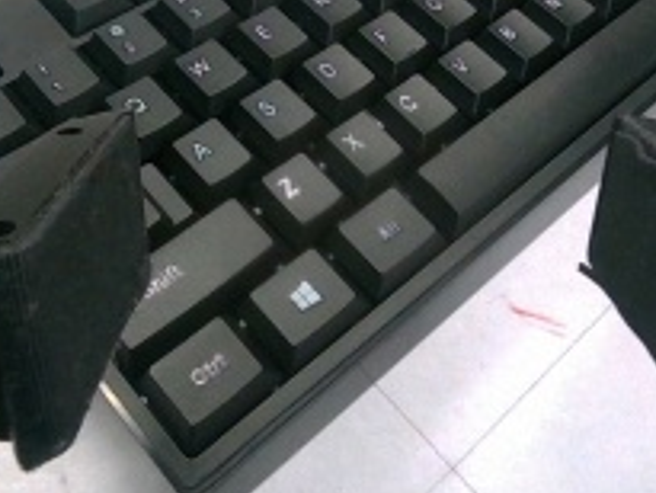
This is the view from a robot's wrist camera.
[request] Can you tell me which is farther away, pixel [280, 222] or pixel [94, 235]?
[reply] pixel [280, 222]
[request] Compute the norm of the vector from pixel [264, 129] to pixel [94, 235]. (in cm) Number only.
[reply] 7
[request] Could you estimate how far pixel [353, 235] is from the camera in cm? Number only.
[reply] 15
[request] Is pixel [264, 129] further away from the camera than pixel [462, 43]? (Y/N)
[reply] N
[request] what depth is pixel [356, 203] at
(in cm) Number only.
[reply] 15
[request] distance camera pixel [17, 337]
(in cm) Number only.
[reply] 7
